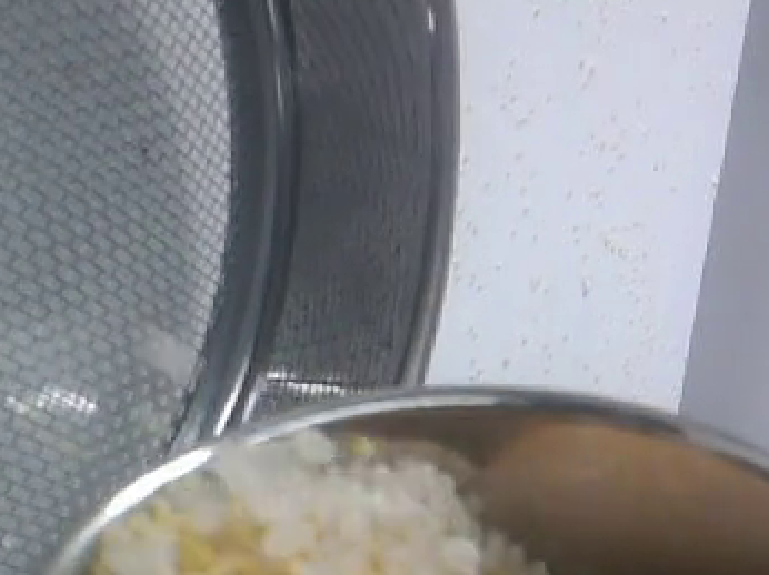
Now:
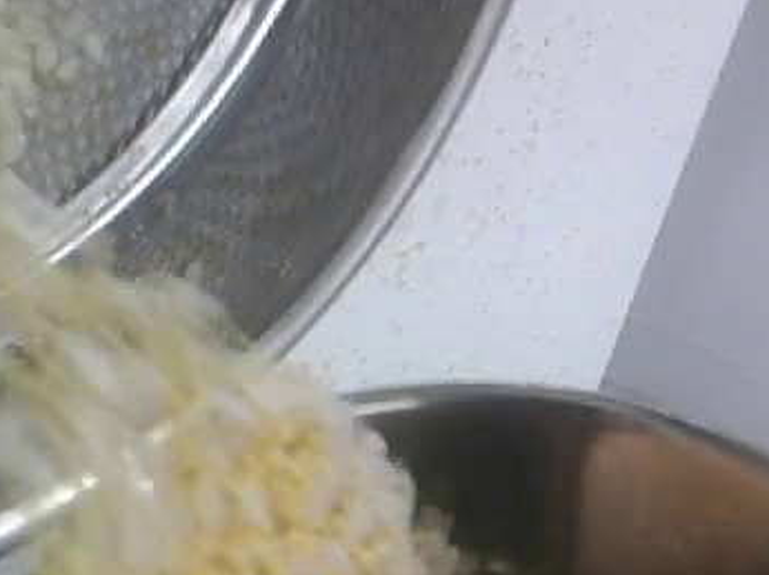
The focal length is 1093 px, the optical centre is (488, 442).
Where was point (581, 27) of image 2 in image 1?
[531, 350]
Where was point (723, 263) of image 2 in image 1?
hidden
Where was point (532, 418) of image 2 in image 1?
moved
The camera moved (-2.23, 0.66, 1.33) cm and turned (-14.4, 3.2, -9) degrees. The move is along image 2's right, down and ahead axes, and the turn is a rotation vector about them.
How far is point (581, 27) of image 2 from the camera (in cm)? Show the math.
Same point in image 1: (531, 350)
Lens distortion: small
Corrected for the turn = (531, 350) rotated by (14.4, -3.2, 9) degrees = (508, 66)
Parallax in x = 508 - 581 = -73 px
Pixels from centre = 508 - 488 = 20 px
Depth = (focal length · move right - pixels from centre · move ahead) / parallax = (1093 · (-2.23) - 20 · 1.33) / (-73) = (-2437.39 - 26.6) / (-73) = -2463.99 / (-73) = 33.8 cm
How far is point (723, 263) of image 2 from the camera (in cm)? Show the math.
Same point in image 1: hidden, so can't triangulate
Estimated depth ≈ 92.9 cm
